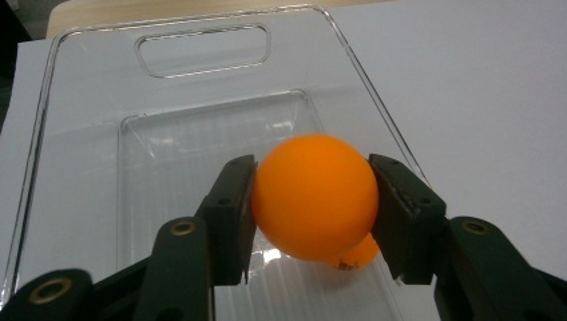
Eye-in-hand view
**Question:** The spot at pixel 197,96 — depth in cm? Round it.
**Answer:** 24 cm

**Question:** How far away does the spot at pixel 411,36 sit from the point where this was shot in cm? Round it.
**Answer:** 30 cm

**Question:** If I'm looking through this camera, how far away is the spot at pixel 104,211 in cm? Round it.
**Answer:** 19 cm

